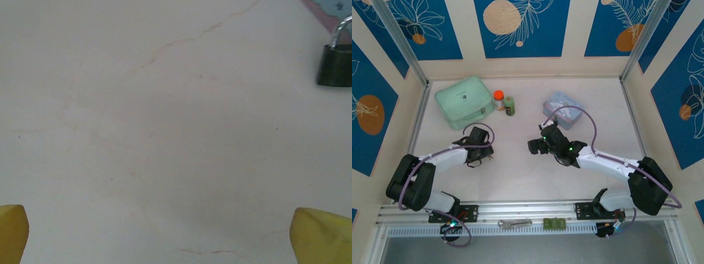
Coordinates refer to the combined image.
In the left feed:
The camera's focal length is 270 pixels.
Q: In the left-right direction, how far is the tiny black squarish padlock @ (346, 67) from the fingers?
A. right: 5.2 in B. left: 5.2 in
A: A
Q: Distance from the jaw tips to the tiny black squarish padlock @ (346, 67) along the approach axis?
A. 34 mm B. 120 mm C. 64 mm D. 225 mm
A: B
